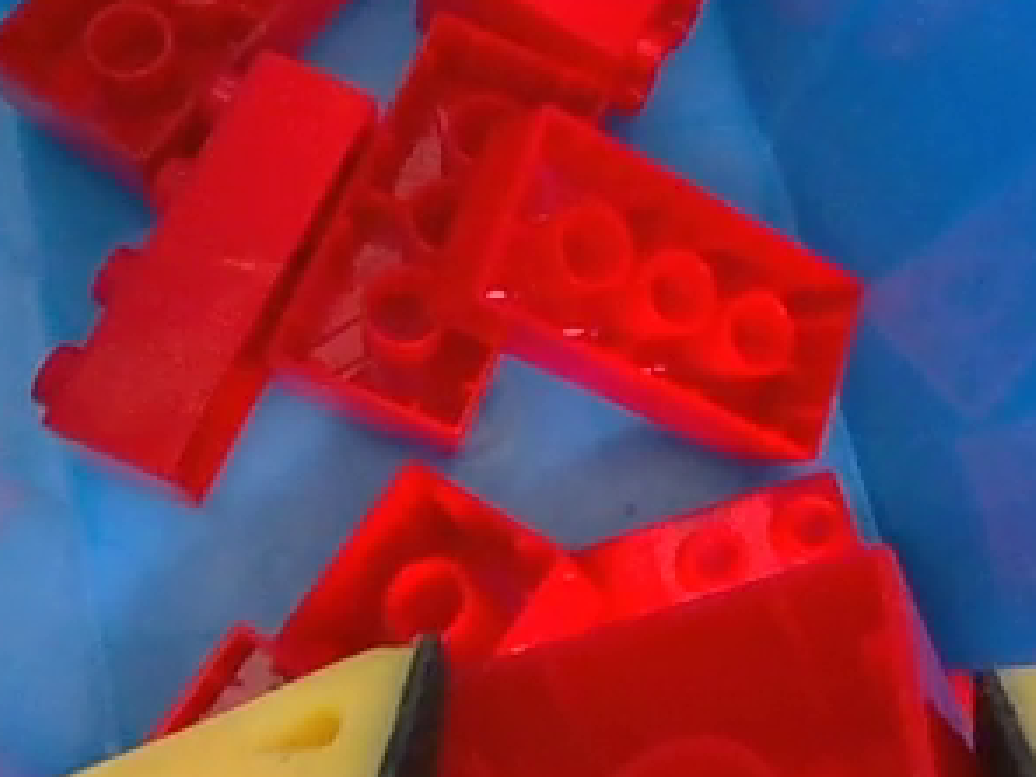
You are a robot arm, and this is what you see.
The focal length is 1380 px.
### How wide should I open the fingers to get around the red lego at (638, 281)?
3.5 cm

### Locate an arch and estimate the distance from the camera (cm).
I'd need a view that shows the arch, and this one doesn't.

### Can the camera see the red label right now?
no

